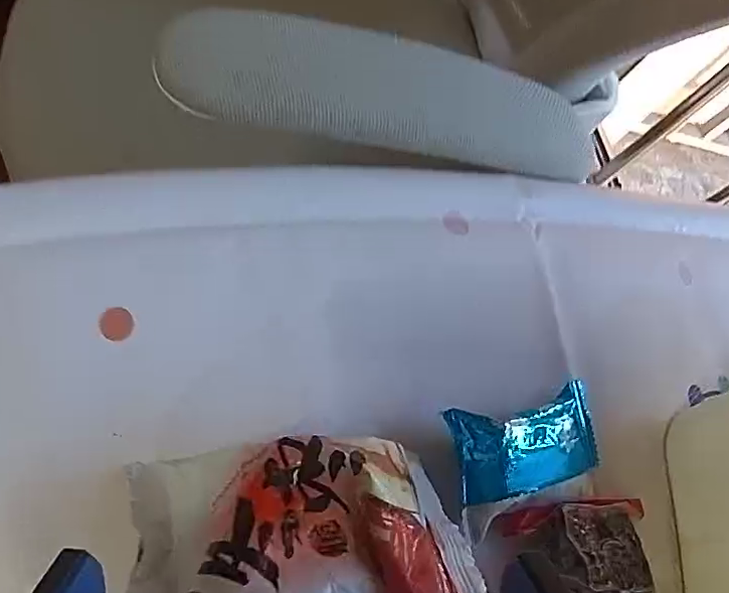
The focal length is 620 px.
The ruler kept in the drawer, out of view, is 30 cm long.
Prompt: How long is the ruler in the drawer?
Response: The ruler in the drawer is 30 cm long.

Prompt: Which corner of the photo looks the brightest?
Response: The top right corner is the brightest, with strong light coming in there.

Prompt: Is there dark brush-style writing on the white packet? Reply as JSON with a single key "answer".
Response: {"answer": "yes"}

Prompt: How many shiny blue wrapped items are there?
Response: Just one

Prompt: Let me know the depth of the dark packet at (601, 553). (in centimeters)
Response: Around 21.0 centimeters

